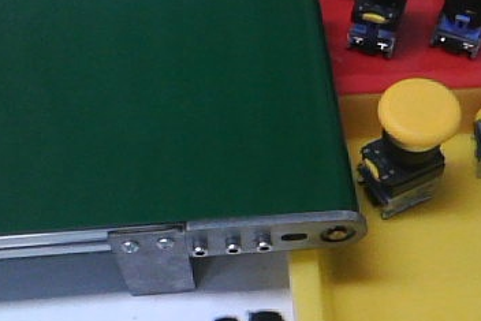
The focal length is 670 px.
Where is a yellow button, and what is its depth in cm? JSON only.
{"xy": [420, 111], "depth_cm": 31.0}
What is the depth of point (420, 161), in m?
0.332
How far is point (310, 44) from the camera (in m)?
0.344
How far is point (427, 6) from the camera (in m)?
0.453
